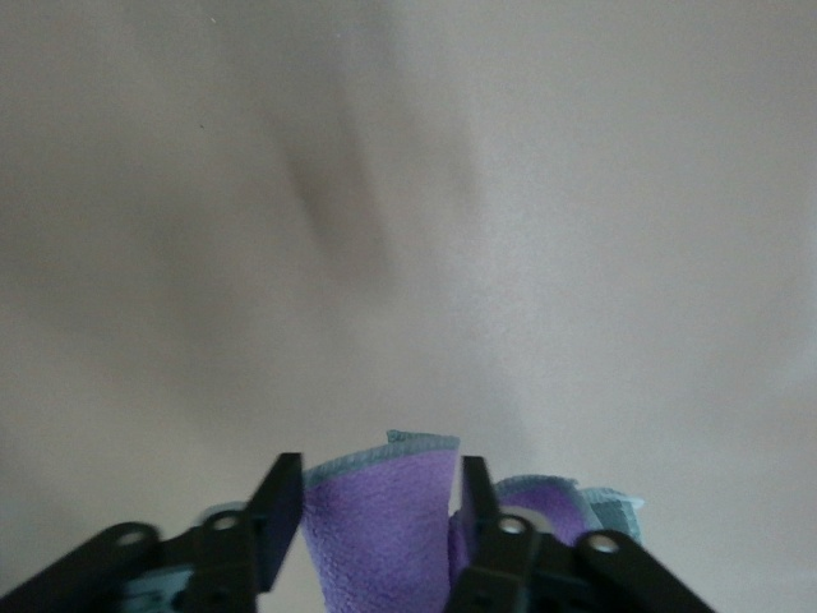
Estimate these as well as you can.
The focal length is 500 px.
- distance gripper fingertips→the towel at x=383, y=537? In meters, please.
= 0.025
